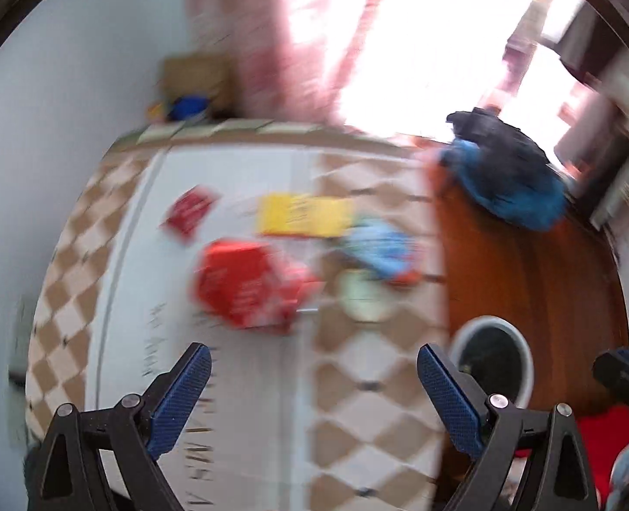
The surface at (390,205) lies at roughly 33.1 centimeters from the camera.
The estimated depth of the surface at (333,106) from the camera is 86.7 centimeters.
The surface at (146,351) is at a depth of 22.3 centimeters.
Of the surface at (468,401) and the surface at (406,390), the more distant from the viewpoint is the surface at (406,390).
Looking through the camera, the surface at (331,91) is about 81.0 centimeters away.
